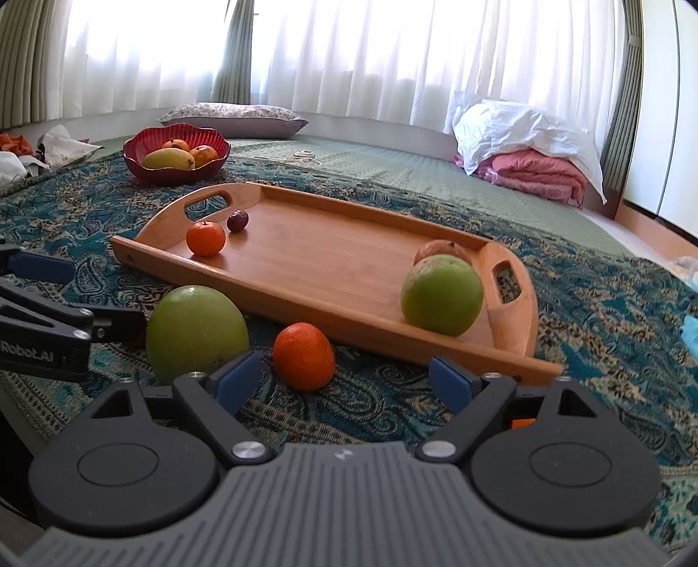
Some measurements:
If the green fruit located at (196, 334) were packed so it is in the same image column as the orange located at (304, 356), would that mean pushing it right?
Answer:
yes
To move the view from the orange located at (304, 356) over to the green fruit located at (196, 334), should the camera pan right or left?
Answer:
left
